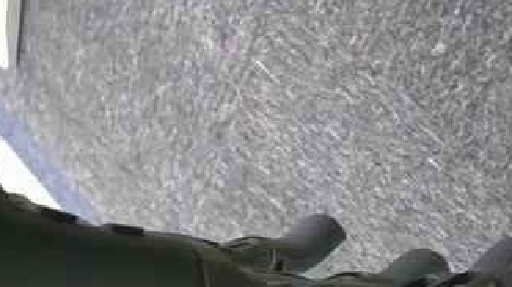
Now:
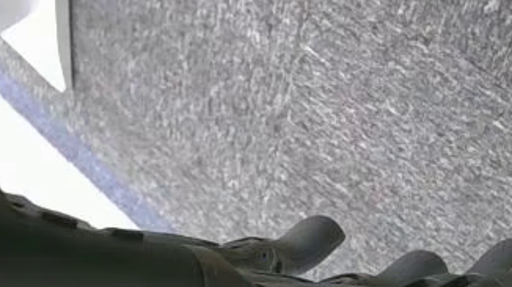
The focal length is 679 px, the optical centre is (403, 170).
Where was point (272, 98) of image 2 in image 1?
[218, 105]
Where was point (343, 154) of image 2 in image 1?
[281, 170]
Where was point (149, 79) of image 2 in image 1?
[97, 69]
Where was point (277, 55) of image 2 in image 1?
[228, 65]
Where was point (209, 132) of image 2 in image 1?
[151, 130]
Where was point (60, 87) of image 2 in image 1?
[3, 63]
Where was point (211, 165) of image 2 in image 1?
[149, 162]
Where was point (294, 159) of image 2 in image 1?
[233, 168]
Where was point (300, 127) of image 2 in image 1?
[242, 138]
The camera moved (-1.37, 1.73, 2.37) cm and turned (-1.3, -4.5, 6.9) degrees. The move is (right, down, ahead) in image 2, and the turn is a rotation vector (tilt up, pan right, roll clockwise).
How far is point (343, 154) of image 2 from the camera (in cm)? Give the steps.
Same point in image 1: (281, 170)
Lens distortion: small
Corrected for the turn = (281, 170) rotated by (1.3, 4.5, -6.9) degrees = (335, 166)
Shift in y = 166 − 154 = 12 px
Pixels from centre = 166 − 170 = -4 px
Depth = (focal length × move down − pixels from centre × move ahead) ÷ shift = (679 × 1.73 − (-4) × 2.37) ÷ 12 = (1174.67 − (-9.48)) ÷ 12 = 1184.15 ÷ 12 = 98.7 cm
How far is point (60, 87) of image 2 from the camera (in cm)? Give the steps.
Same point in image 1: (3, 63)
Lens distortion: small
Corrected for the turn = (3, 63) rotated by (1.3, 4.5, -6.9) degrees = (60, 96)
Shift in y = 96 − 87 = 9 px, too small to triangulate
Estimated depth ≈ 139.1 cm
